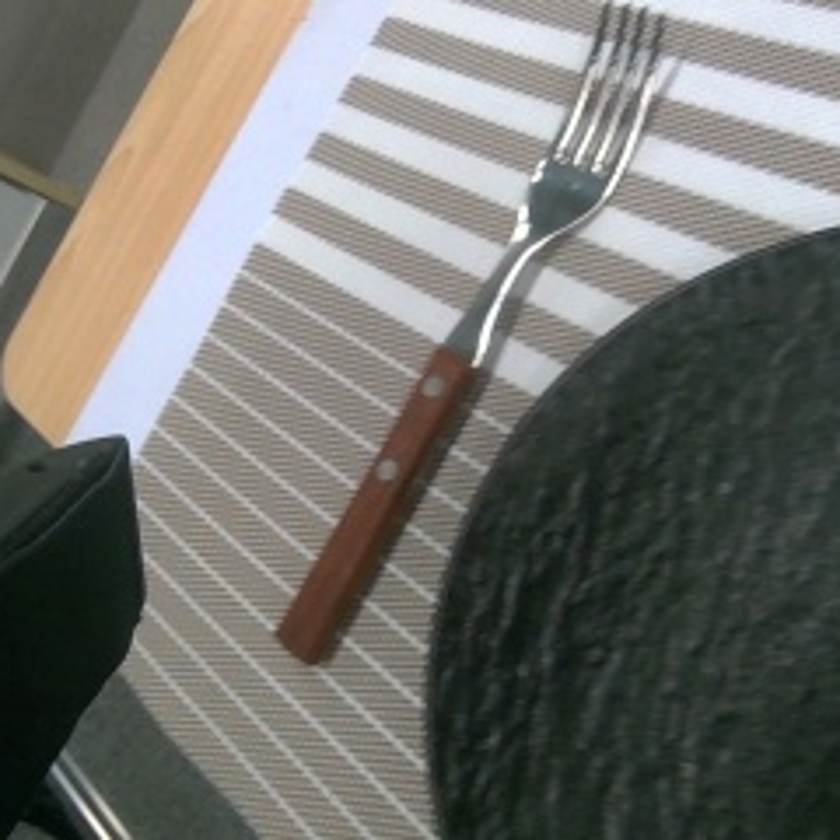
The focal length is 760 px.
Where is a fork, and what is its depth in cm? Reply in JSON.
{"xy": [579, 169], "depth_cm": 21.9}
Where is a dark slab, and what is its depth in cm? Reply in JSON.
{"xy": [666, 701], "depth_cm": 16.9}
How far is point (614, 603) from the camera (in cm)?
17.5
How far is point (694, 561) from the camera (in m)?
0.172
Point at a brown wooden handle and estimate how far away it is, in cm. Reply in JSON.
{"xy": [355, 551], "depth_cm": 21.6}
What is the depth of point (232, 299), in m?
0.271
